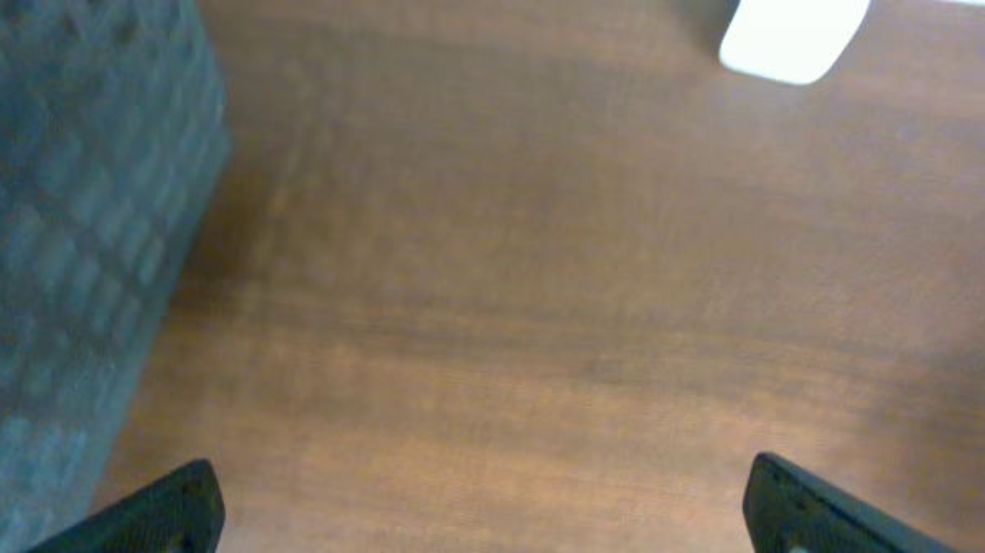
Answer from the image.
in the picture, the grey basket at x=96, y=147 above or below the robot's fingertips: above
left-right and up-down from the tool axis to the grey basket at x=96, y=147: left by 17.2 centimetres, then up by 2.9 centimetres
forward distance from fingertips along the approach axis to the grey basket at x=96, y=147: 16.8 centimetres
